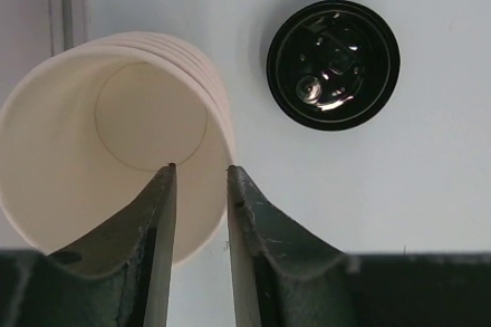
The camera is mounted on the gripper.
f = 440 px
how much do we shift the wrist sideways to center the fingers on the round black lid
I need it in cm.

right by 9.4

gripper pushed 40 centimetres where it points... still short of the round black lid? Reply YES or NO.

NO

